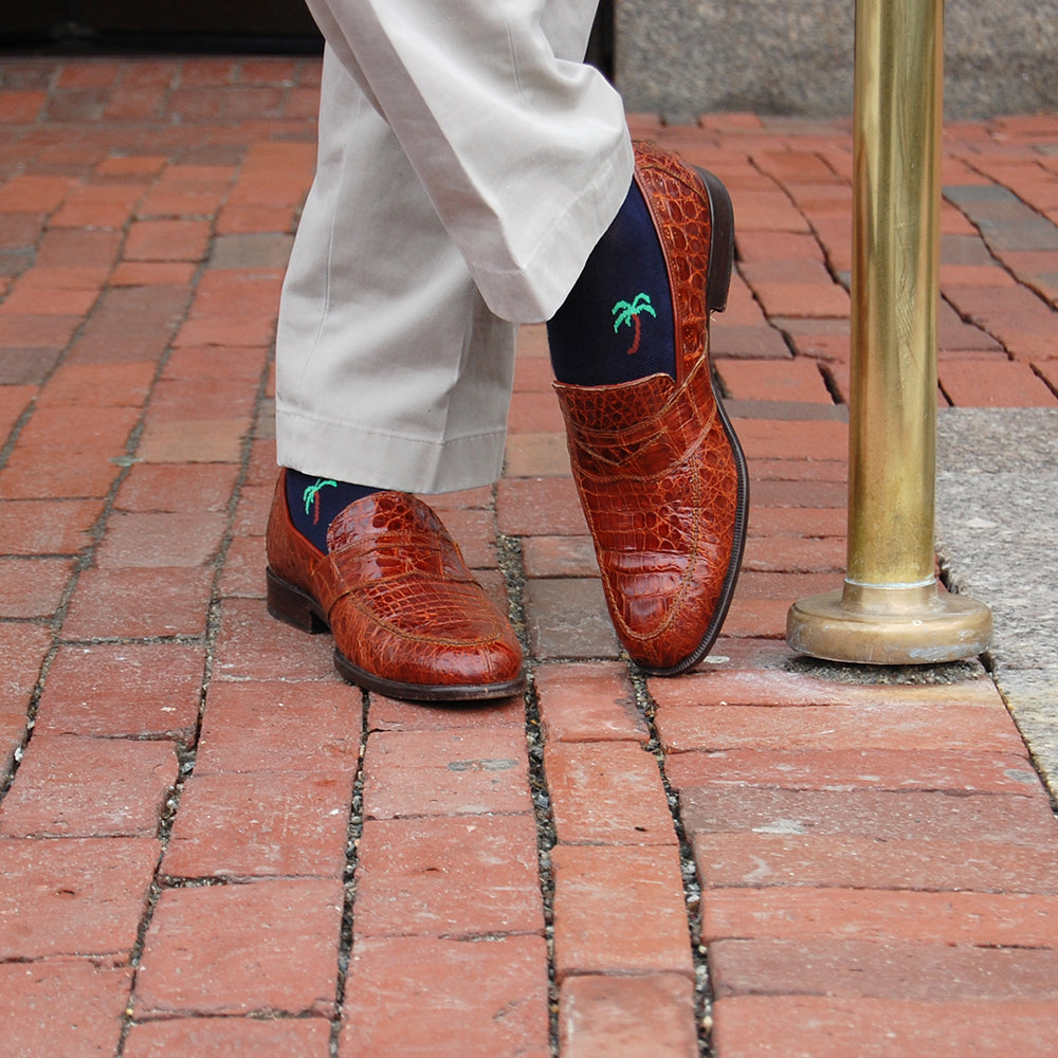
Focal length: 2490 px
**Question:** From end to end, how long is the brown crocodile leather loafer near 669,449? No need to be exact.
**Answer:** 1 ft.

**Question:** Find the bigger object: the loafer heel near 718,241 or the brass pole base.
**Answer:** The brass pole base.

